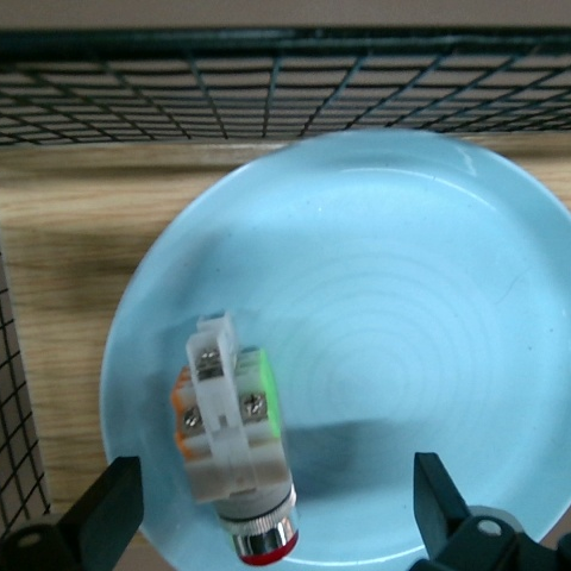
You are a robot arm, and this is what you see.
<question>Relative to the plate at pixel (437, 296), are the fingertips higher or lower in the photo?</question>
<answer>The fingertips are lower in the photo.</answer>
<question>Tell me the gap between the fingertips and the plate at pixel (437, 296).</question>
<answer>That's about 84 millimetres.</answer>
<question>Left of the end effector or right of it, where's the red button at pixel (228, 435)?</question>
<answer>Hmm, left.</answer>
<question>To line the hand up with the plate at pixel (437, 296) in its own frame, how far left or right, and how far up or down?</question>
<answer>The gripper should go 58 millimetres to the right and 59 millimetres up.</answer>
